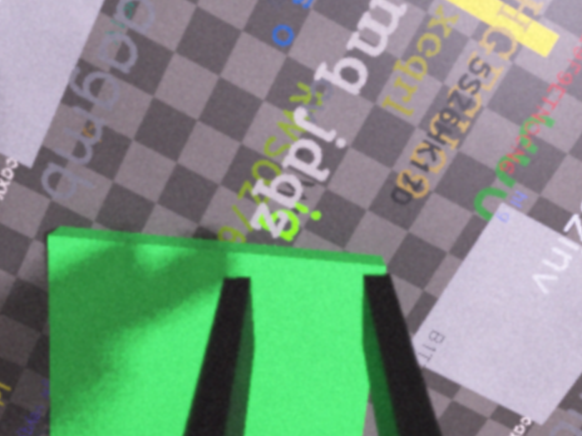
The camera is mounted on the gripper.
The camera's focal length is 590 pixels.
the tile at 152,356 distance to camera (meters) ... 0.175
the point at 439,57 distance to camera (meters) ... 0.157
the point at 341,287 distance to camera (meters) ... 0.168
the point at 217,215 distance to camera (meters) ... 0.171
